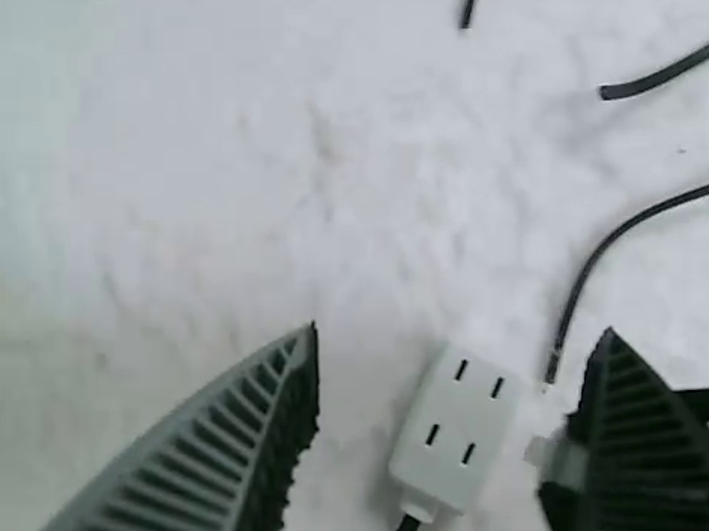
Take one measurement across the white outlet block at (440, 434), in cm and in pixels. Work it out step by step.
True size ~ 2.8 cm
Endpoints: (406, 420), (494, 458)
Apparent size = sqrt((494 - 406)**2 + (458 - 420)**2) = 96 px
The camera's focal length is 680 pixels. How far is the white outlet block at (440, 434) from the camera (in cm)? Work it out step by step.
Depth = focal length * true size / apparent size = 680 * 2.8 / 96 = 19.8 cm
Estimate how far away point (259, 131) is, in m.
0.238
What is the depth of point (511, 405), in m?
0.210
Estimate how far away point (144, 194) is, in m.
0.239
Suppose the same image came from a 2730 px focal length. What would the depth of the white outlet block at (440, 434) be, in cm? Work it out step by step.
Depth = focal length * true size / apparent size = 2730 * 2.8 / 96 = 79.6 cm
